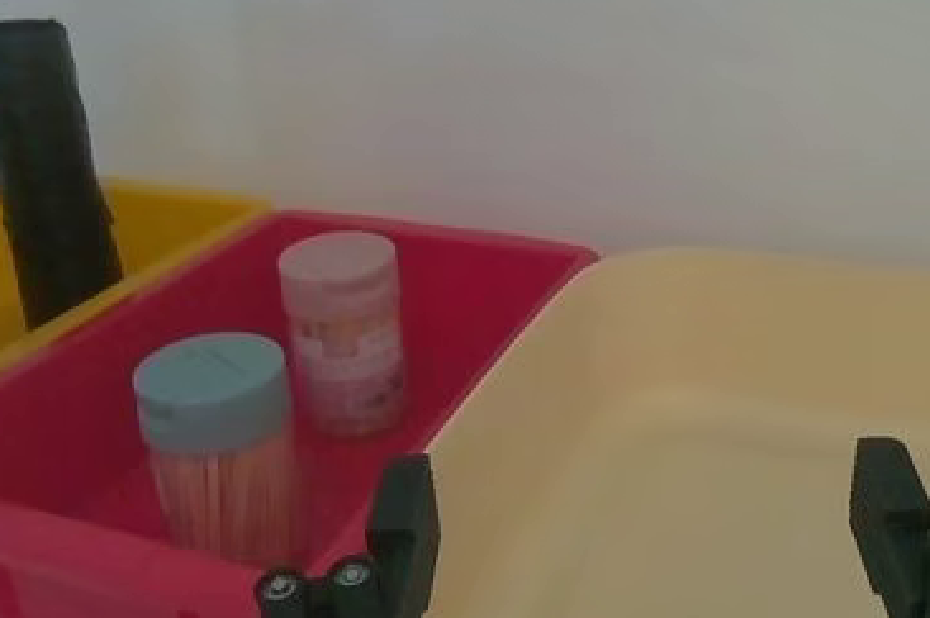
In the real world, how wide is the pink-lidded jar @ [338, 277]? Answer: ~0.04 metres
